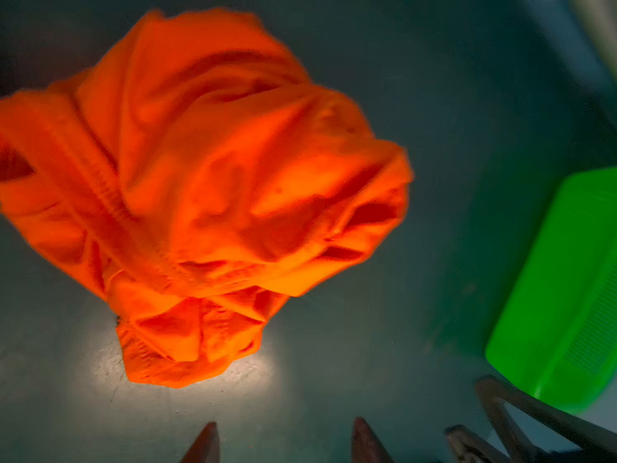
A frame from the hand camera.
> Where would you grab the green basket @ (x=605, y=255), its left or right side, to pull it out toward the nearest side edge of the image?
right
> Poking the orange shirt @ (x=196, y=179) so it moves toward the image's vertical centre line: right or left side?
left
